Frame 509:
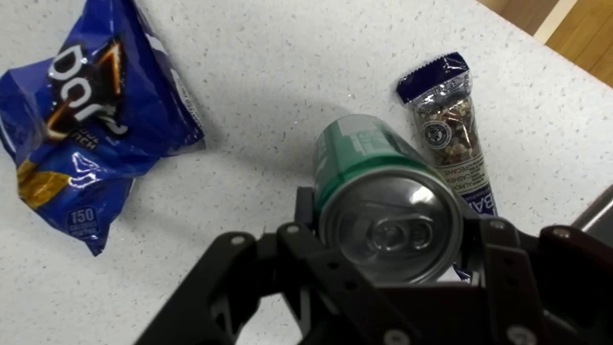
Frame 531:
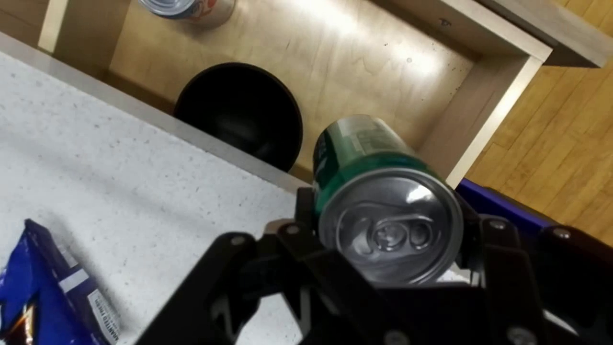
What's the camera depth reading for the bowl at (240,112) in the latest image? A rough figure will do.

Roughly 35 cm from the viewpoint.

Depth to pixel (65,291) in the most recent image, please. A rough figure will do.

The depth is 24 cm.

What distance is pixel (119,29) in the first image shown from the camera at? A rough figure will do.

Around 19 cm.

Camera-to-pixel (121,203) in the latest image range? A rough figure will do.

Maybe 26 cm.

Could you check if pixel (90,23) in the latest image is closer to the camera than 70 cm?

Yep

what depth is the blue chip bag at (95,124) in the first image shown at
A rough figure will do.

I'd say 20 cm.

